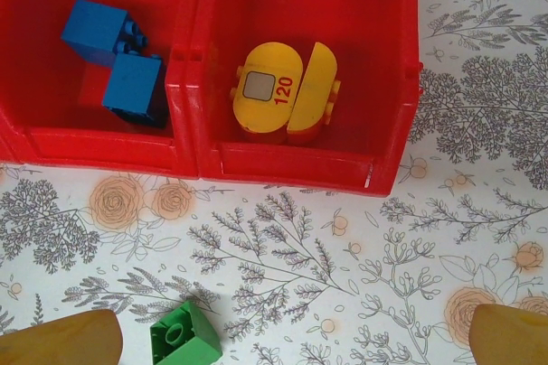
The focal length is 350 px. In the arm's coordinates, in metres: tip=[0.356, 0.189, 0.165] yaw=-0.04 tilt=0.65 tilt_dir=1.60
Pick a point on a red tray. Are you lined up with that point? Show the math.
Red tray: pixel (202, 22)
Spot straight below the gripper: (306, 289)
Offset right in the image ~ -0.051 m
Offset up in the image ~ 0.143 m
Image right, in the arm's axes = (cos(yaw), sin(yaw)) = (cos(-0.04), sin(-0.04)) = (0.999, -0.040)
Image up, in the arm's axes = (-sin(yaw), cos(yaw)) = (0.040, 0.999)
Move = offset right * image right + offset up * image up = -0.051 * (0.999, -0.040) + 0.143 * (0.040, 0.999) = (-0.045, 0.145) m
Target = tip + move = (0.356, 0.189) + (-0.045, 0.145) = (0.311, 0.334) m
Length of the move = sqrt((-0.045)**2 + 0.145**2) = 0.152 m
Lined up (within 0.02 m)? 0.152 >= 0.02, so no
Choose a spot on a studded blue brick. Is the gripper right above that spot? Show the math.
Studded blue brick: pixel (101, 31)
Spot straight below the gripper: (306, 289)
Offset right in the image ~ -0.135 m
Offset up in the image ~ 0.174 m
Image right, in the arm's axes = (cos(yaw), sin(yaw)) = (cos(-0.04), sin(-0.04)) = (0.999, -0.040)
Image up, in the arm's axes = (-sin(yaw), cos(yaw)) = (0.040, 0.999)
Move = offset right * image right + offset up * image up = -0.135 * (0.999, -0.040) + 0.174 * (0.040, 0.999) = (-0.128, 0.179) m
Target = tip + move = (0.356, 0.189) + (-0.128, 0.179) = (0.228, 0.368) m
Length of the move = sqrt((-0.128)**2 + 0.179**2) = 0.220 m
Lined up (within 0.02 m)? 0.220 >= 0.02, so no
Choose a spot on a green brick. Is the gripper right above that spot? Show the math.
Green brick: pixel (185, 344)
Spot straight below the gripper: (306, 289)
Offset right in the image ~ -0.071 m
Offset up in the image ~ -0.030 m
Image right, in the arm's axes = (cos(yaw), sin(yaw)) = (cos(-0.04), sin(-0.04)) = (0.999, -0.040)
Image up, in the arm's axes = (-sin(yaw), cos(yaw)) = (0.040, 0.999)
Move = offset right * image right + offset up * image up = -0.071 * (0.999, -0.040) + (-0.030) * (0.040, 0.999) = (-0.072, -0.027) m
Target = tip + move = (0.356, 0.189) + (-0.072, -0.027) = (0.284, 0.162) m
Length of the move = sqrt((-0.072)**2 + (-0.027)**2) = 0.077 m
Lined up (within 0.02 m)? 0.077 >= 0.02, so no
